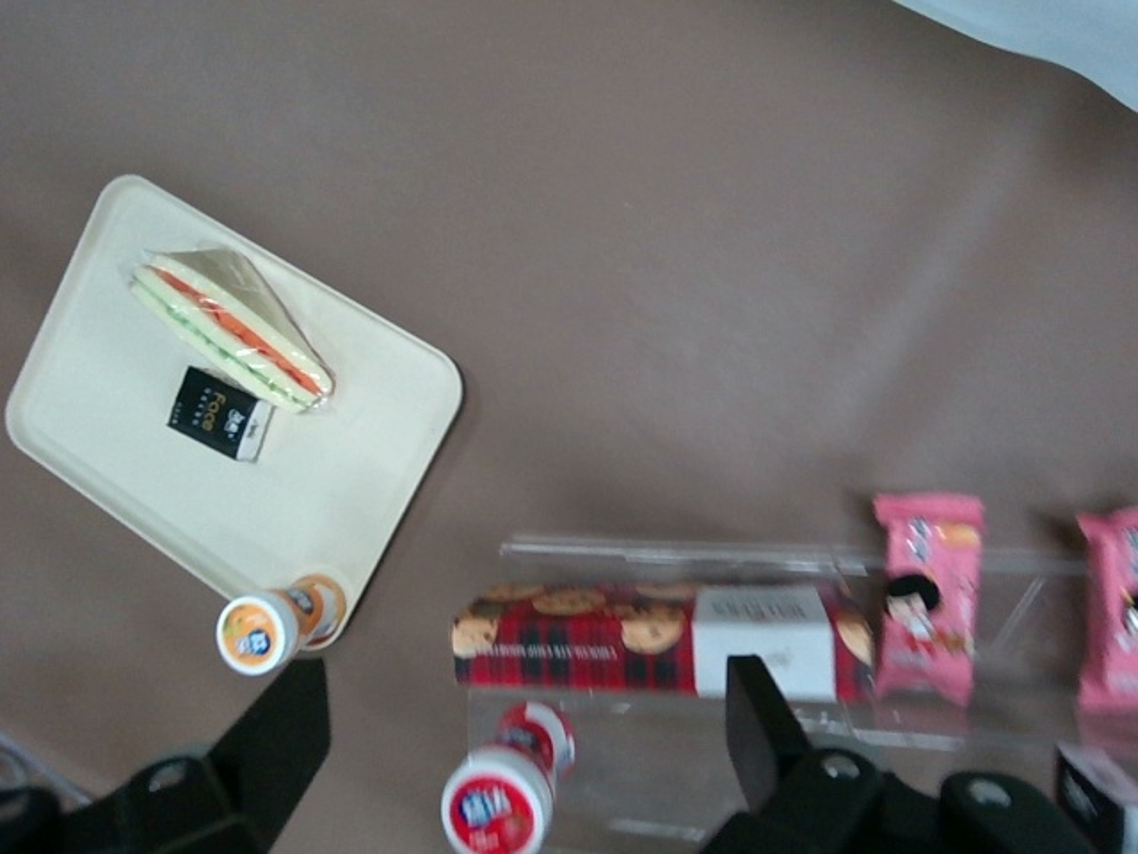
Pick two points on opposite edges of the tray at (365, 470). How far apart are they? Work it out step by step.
Physical size: about 26.8 cm
Edge pixels: (148, 537), (301, 272)
Apparent size = sqrt((301 - 148)^2 + (537 - 272)^2) = 306 px
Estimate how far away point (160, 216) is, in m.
0.591
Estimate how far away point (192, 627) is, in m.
0.582
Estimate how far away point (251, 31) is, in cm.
57.4
